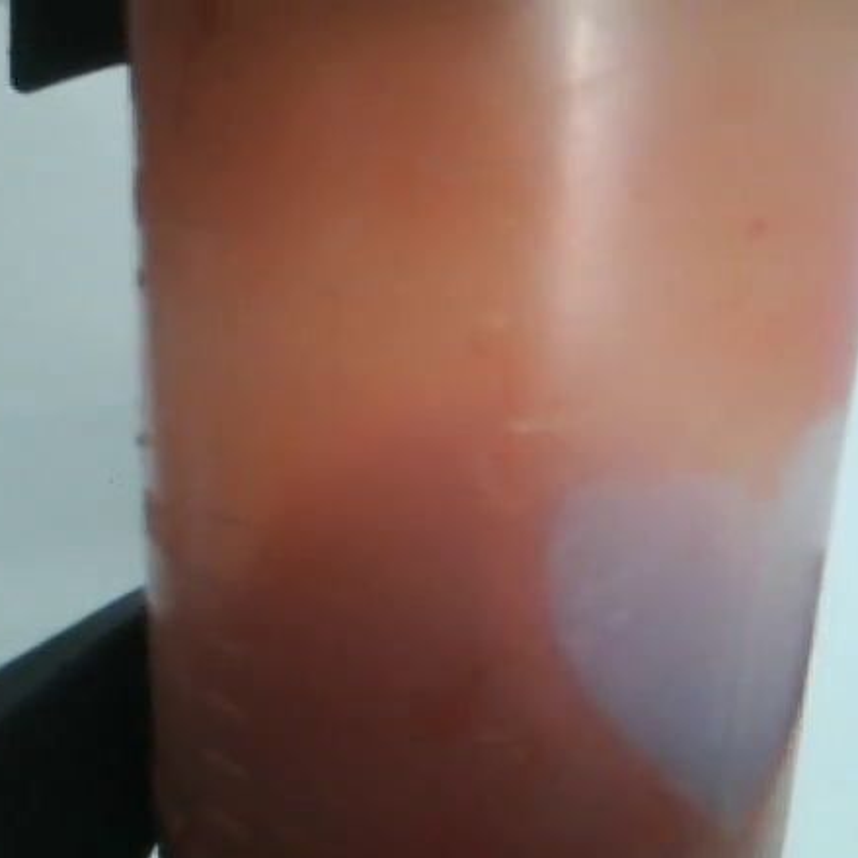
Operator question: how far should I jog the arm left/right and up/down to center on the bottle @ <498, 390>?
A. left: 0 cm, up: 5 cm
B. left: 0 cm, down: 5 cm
A
